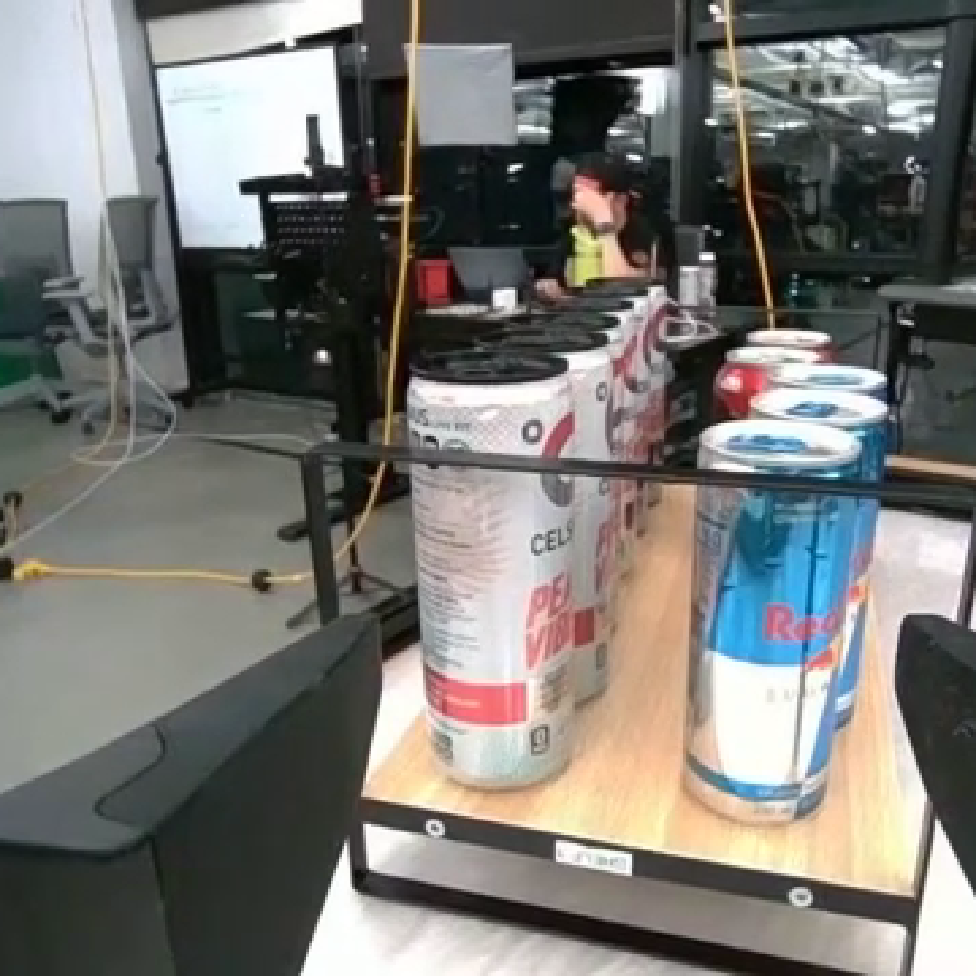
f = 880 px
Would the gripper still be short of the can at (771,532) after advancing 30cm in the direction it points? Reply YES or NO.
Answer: NO
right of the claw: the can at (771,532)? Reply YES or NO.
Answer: YES
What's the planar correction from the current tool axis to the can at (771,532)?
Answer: right by 5.7cm, down by 4.8cm
